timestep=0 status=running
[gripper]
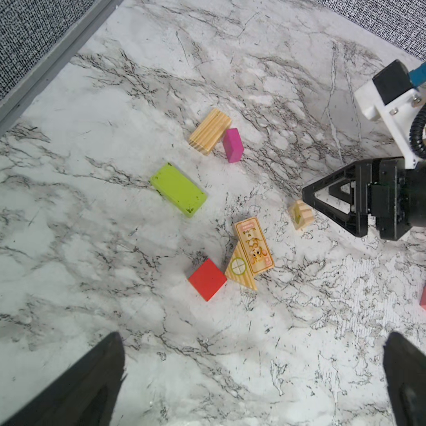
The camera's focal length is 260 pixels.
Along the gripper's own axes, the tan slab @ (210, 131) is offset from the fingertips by 49 mm left, 6 mm up and 279 mm forward.
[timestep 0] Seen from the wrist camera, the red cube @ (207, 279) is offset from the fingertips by 44 mm left.
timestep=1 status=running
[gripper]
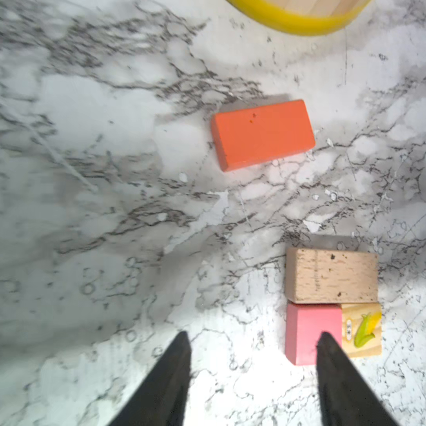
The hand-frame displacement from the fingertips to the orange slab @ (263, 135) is 9 mm right, 49 mm up and 92 mm forward.
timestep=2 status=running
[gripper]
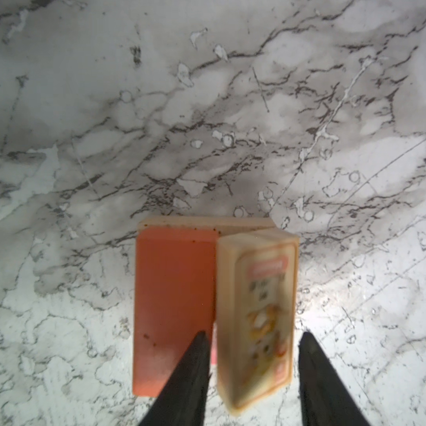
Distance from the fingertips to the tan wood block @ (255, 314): 12 mm.
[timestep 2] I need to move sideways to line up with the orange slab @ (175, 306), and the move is 28 mm left.
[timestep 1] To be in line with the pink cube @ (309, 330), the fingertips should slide 34 mm right.
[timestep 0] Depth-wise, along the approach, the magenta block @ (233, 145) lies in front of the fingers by 256 mm.
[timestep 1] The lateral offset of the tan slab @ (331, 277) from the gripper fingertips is 50 mm right.
